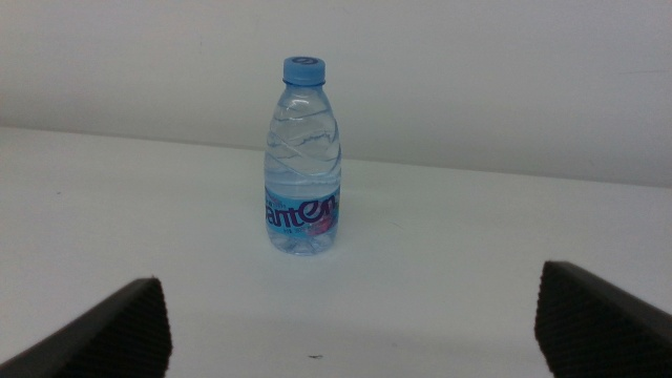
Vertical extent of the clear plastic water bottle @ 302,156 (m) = 0.16
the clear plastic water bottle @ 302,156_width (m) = 0.06
